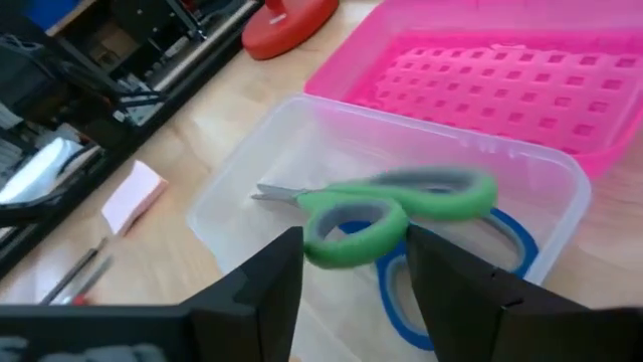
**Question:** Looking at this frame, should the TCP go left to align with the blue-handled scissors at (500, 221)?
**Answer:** No.

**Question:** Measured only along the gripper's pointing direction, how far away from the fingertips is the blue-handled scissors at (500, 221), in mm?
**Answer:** 42 millimeters.

